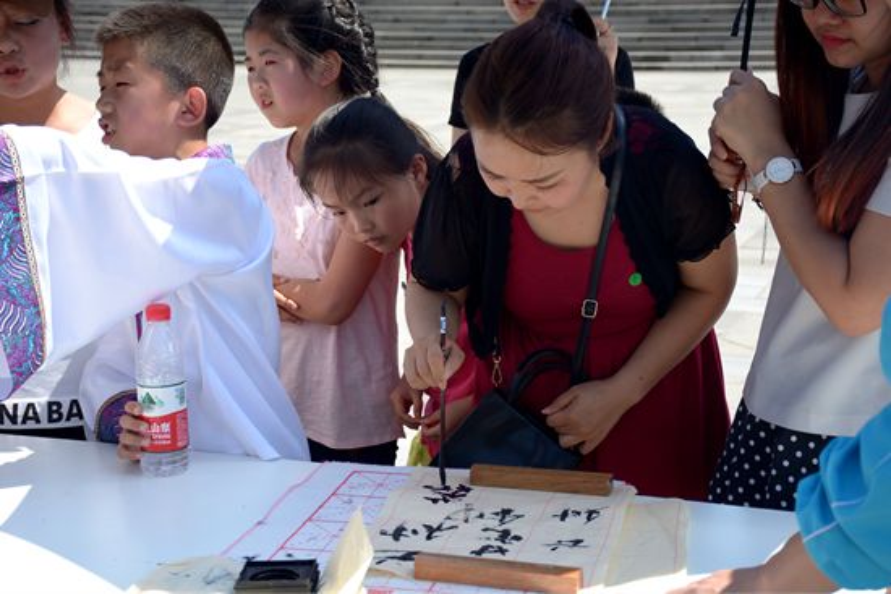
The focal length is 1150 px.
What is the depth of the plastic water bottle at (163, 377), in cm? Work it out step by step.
Opposite edges: (158, 301), (166, 475)
True span: about 26.5 cm
Apparent span = sqrt((166 - 158)^2 + (475 - 301)^2) = 174 px
Distance = focal length * true span / apparent span = 1150 * 26.5 / 174 = 175.1 cm
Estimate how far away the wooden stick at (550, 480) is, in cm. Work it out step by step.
Opposite edges: (469, 473), (612, 485)
True span: about 20.7 cm
Apparent span = sqrt((612 - 469)^2 + (485 - 473)^2) = 144 px
Distance = focal length * true span / apparent span = 1150 * 20.7 / 144 = 165.3 cm
